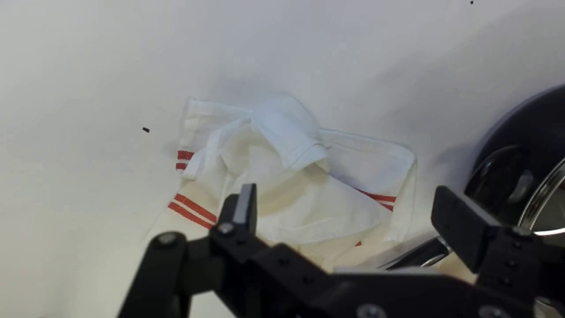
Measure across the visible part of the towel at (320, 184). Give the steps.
True span ≈ 30.3 cm
Opposite edges: (177, 157), (412, 202)
Span in the image = √((412 - 177)² + (202 - 157)²) = 239 px
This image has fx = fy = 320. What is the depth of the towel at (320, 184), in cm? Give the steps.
Distance = focal length × true span / span in the image = 320 × 30.3 / 239 = 40.6 cm
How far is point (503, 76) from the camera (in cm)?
36.2
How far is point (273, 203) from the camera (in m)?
0.395
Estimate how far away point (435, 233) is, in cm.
45.8
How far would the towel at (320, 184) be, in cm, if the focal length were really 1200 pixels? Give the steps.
Distance = focal length × true span / span in the image = 1200 × 30.3 / 239 = 152.1 cm
